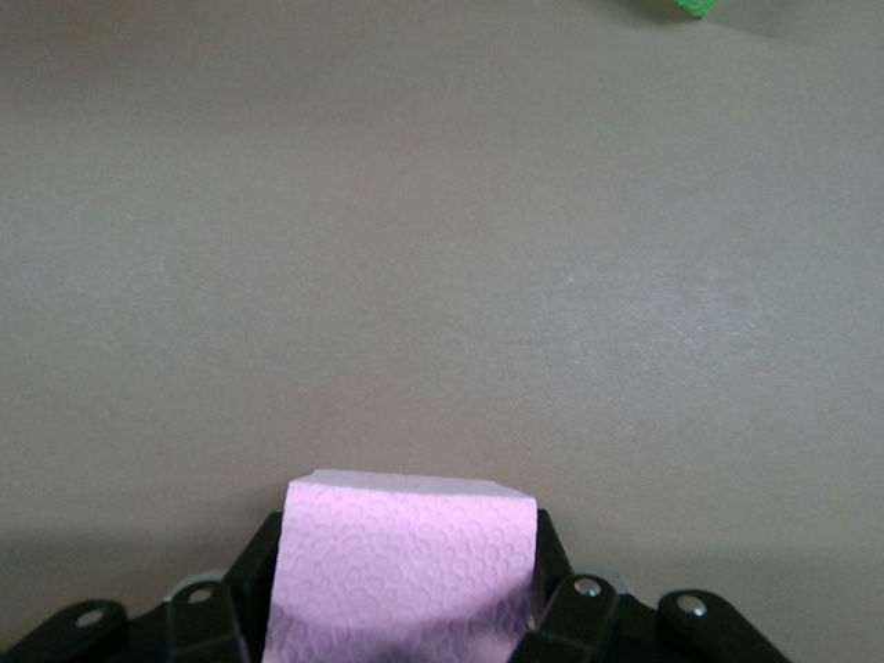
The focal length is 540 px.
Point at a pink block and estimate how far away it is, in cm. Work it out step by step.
Location: (404, 569)
Opposite edges: (278, 565), (529, 581)
Span in the image = √((529 − 278)² + (581 − 565)²) = 252 px
True span ≈ 6.1 cm
Distance from the camera = focal length × true span / span in the image = 540 × 6.1 / 252 = 13.1 cm
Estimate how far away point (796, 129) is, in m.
0.222
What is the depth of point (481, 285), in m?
0.199
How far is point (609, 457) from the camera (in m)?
0.191
